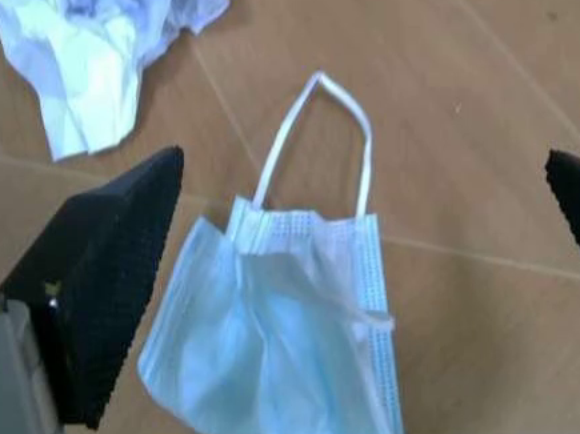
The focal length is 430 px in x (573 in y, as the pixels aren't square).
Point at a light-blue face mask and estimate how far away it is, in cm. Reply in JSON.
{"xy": [283, 365], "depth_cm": 18.6}
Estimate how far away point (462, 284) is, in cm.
21.5
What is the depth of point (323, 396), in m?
0.180
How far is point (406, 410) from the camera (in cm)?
19.7
